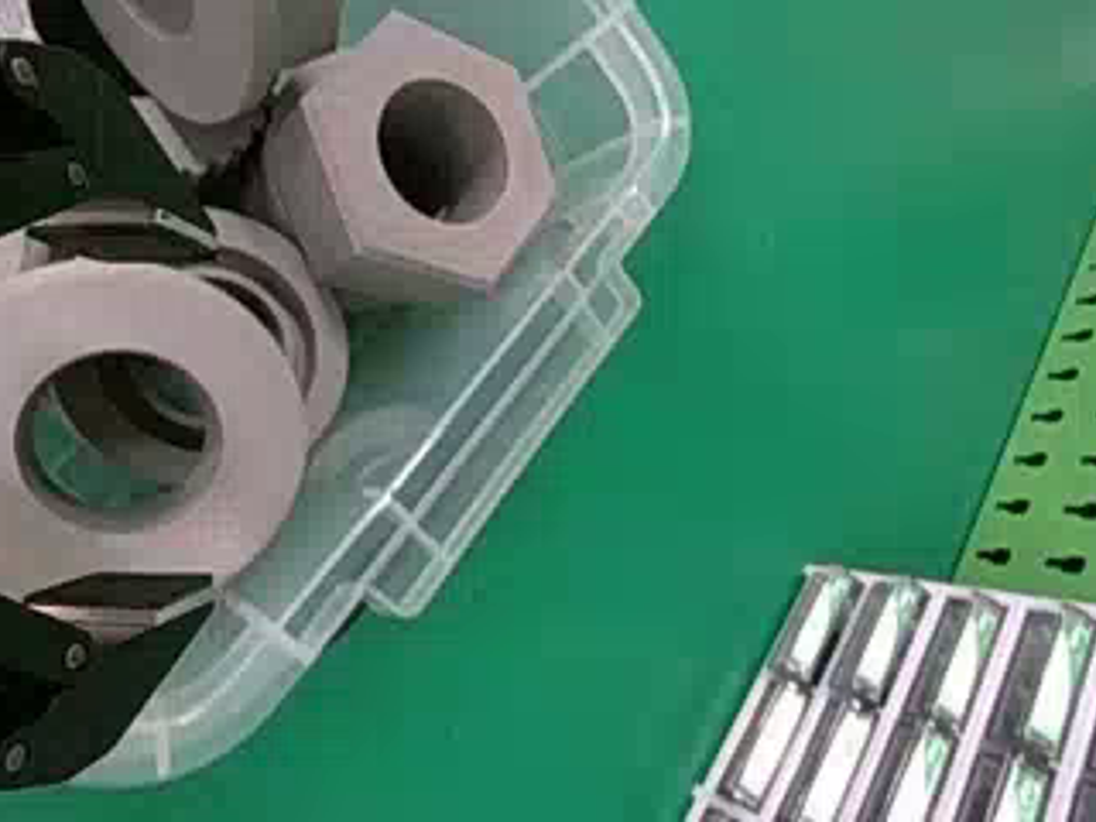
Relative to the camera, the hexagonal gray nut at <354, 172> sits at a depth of 23.8 cm.
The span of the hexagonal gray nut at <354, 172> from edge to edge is 9.3 cm.
